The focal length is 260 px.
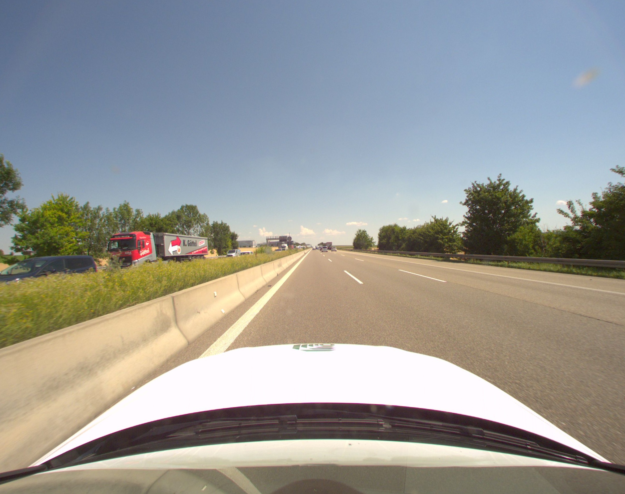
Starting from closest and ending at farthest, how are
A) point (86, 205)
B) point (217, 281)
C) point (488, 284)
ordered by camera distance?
point (217, 281) → point (488, 284) → point (86, 205)

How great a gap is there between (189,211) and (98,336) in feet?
180

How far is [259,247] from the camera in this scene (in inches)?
848

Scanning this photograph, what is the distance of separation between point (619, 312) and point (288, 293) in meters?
8.23

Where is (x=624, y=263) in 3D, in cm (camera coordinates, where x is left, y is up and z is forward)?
(-1396, -71, 1167)

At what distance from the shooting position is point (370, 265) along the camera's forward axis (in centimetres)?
2173

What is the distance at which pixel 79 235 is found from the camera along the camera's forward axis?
26.5 m

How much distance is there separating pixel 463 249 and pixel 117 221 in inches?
1611

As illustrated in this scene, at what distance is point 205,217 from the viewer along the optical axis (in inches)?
2130

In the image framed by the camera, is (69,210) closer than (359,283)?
No

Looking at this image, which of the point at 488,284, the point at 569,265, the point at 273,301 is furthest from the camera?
the point at 569,265

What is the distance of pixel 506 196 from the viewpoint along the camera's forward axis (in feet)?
75.9

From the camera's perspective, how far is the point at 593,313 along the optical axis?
566cm

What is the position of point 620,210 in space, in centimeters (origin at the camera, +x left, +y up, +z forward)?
(-1714, 201, 1451)

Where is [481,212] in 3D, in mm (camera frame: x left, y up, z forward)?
(-16334, 3238, 25070)

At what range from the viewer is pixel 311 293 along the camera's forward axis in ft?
28.4

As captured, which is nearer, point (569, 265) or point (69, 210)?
point (569, 265)

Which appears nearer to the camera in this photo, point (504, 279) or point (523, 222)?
point (504, 279)

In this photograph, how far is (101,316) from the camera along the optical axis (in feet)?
10.4

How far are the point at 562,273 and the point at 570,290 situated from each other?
7.44 metres

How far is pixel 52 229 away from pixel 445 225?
4406 cm

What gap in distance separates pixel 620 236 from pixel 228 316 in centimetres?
1953

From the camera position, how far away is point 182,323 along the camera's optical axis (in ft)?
14.1
